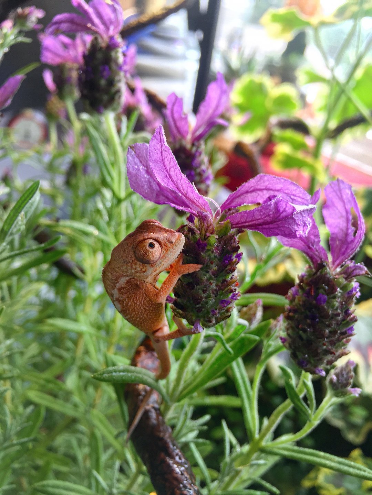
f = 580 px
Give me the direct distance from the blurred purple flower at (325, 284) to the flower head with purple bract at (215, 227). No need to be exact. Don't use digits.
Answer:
One inch.
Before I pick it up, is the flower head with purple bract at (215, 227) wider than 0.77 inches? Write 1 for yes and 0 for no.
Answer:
1
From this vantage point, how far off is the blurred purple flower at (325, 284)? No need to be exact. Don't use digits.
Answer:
Five inches.
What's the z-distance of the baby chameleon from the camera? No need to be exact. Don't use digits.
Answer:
Four inches.
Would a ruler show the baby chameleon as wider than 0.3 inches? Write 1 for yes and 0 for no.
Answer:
1
